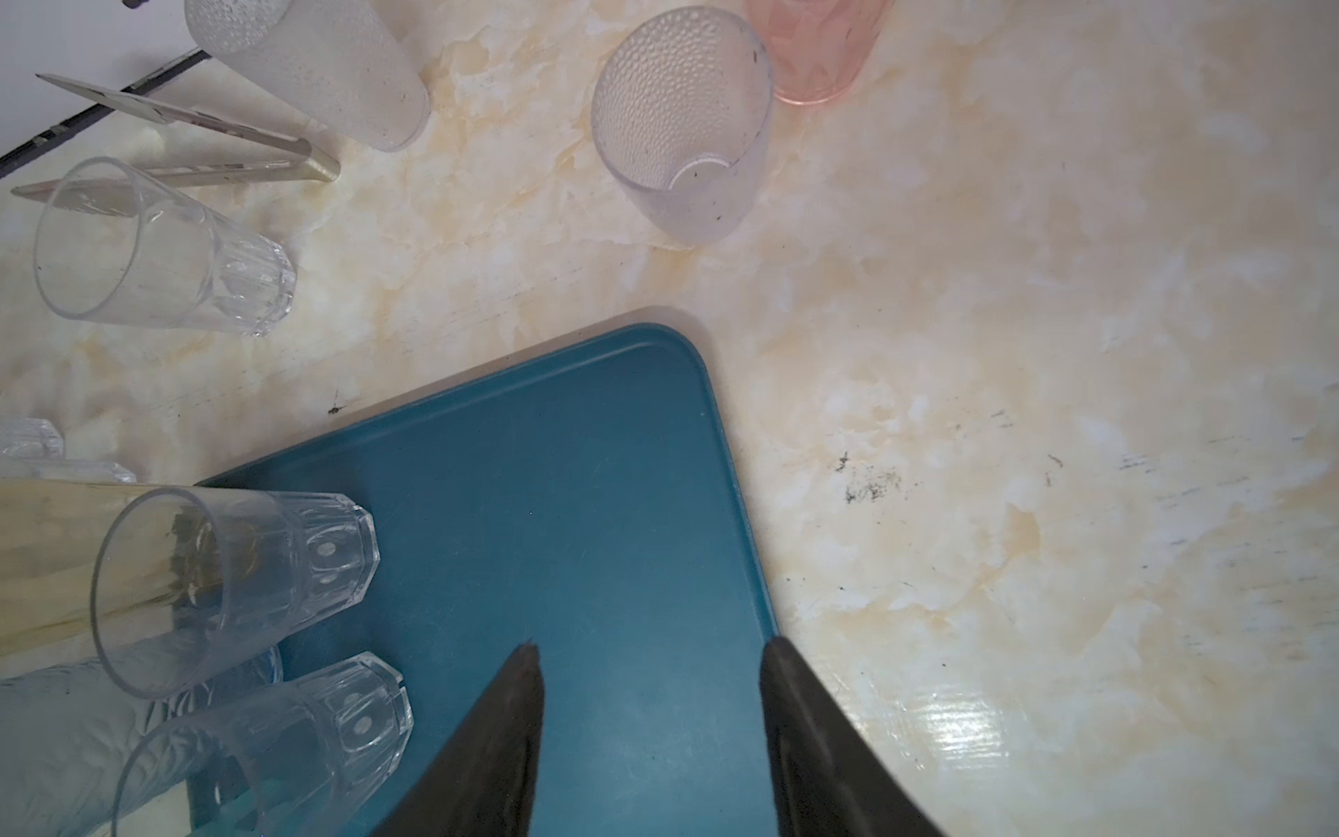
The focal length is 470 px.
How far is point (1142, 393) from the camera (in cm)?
20.7
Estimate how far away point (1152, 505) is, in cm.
20.3
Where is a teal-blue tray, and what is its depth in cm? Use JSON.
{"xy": [546, 489], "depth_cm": 26.8}
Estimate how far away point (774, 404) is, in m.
0.245
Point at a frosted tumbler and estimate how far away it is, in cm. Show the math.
Location: (230, 570)
Edges: (185, 488), (265, 646)
Apparent size = sqrt((265 - 185)**2 + (646 - 488)**2) = 177 px
Physical size ~ 7.8 cm
Depth = focal length * physical size / apparent size = 470 * 7.8 / 177 = 20.7 cm
